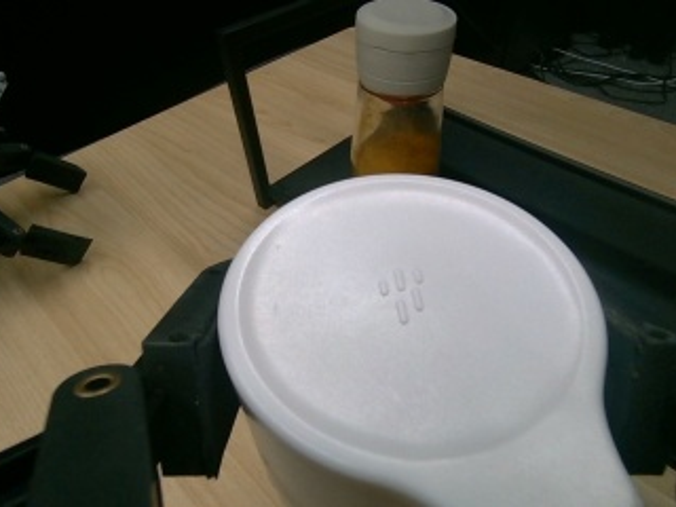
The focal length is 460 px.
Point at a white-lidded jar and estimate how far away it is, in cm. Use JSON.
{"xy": [406, 28], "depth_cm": 24.1}
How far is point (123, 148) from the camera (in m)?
0.45
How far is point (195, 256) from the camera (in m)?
0.34
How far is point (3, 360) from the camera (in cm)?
28.3
